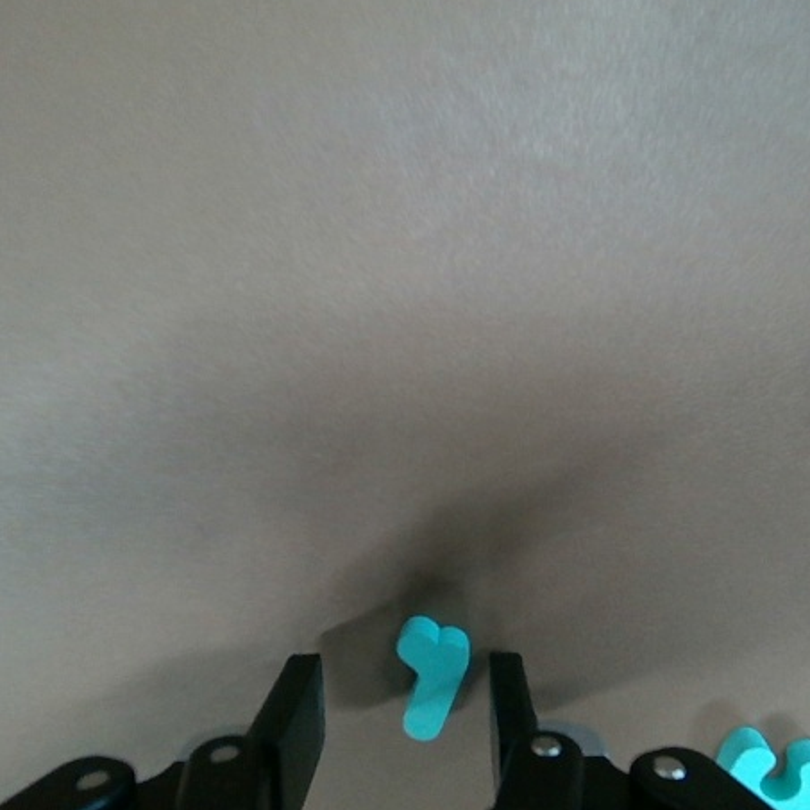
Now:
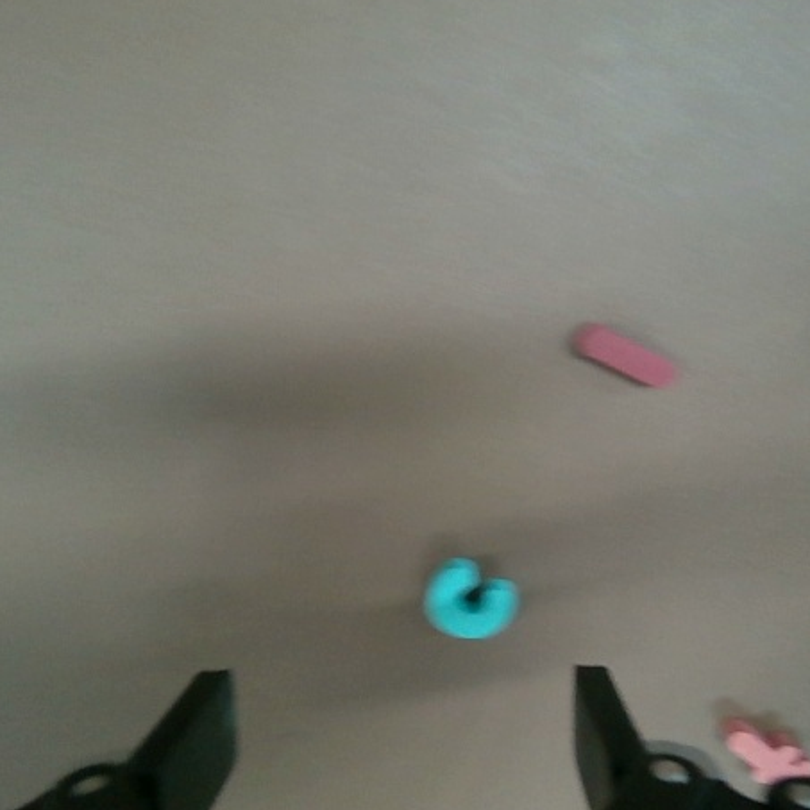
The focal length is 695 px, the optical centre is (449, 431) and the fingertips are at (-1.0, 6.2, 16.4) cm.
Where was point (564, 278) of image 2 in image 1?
[794, 341]
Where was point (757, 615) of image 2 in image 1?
out of view
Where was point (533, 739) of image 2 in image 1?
out of view
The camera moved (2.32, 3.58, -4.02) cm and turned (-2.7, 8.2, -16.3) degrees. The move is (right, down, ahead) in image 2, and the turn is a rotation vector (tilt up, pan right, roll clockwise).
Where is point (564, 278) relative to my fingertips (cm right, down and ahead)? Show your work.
Same point in image 1: (794, 341)
Lens distortion: small
Without the rotation = (794, 341) rotated by (2.7, -8.2, 16.3) degrees = (695, 396)
Shift in x = 695 − 564 = 131 px
Pixels from centre = 695 − 449 = 246 px
Depth = (focal length × move right − pixels from centre × move ahead) ÷ shift = (695 × 2.32 − 246 × (-4.02)) ÷ 131 = (1612.4 − (-988.92)) ÷ 131 = 2601.32 ÷ 131 = 19.9 cm
Right of the camera = (x − centre x) × depth ÷ focal length = (564 − 449) × 19.9 ÷ 695 = 3.3 cm
Down from the camera = (y − centre y) × depth ÷ focal length = (278 − 431) × 19.9 ÷ 695 = -4.4 cm
From the fingertips = (right, down, depth) − fingertips = (3.3, -4.4, 19.9) − (-1.0, 6.2, 16.4) = (4.3, -10.6, 3.5) cm
Between the fingers? no
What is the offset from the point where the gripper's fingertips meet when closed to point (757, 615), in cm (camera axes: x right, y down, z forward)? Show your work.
Same point in image 1: out of view, so can't triangulate
Depth by eye ≈ 22.6 cm
Right of the camera = (x − centre x) × depth ÷ focal length = (757 − 449) × 22.6 ÷ 695 = 10.0 cm
Down from the camera = (y − centre y) × depth ÷ focal length = (615 − 431) × 22.6 ÷ 695 = 6.0 cm
From the fingertips = (right, down, depth) − fingertips = (10.0, 6.0, 22.6) − (-1.0, 6.2, 16.4) = (11.0, -0.2, 6.2) cm
Between the fingers? no
